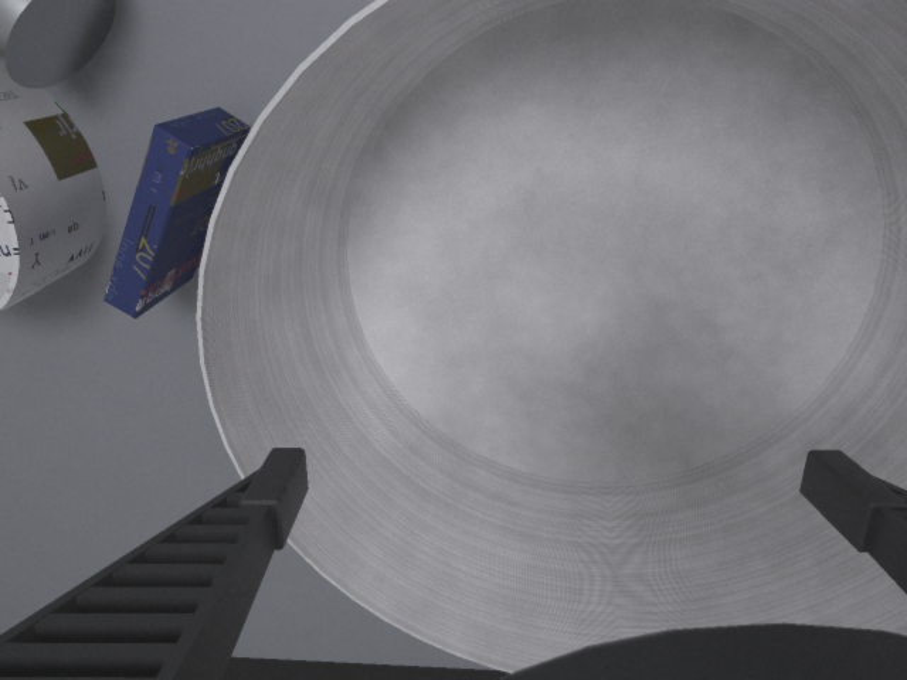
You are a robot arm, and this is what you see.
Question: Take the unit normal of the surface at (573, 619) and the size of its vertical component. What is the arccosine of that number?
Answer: 88 deg

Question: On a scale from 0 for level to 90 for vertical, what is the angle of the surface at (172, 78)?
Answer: 0 deg

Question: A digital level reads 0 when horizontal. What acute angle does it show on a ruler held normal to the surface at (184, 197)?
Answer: 0 deg

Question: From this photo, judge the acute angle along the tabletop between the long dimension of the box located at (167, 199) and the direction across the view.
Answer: 59 deg

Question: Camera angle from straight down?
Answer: 31 deg

